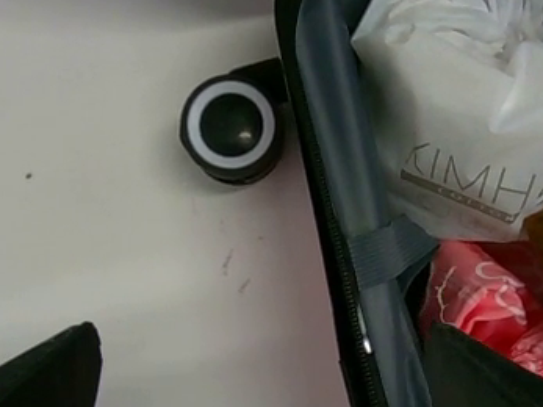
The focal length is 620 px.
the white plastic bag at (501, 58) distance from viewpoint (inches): 9.5
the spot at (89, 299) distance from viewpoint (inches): 14.2
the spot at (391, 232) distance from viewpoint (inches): 10.9
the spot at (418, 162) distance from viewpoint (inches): 10.3
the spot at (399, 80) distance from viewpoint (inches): 9.9
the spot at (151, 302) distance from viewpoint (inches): 14.1
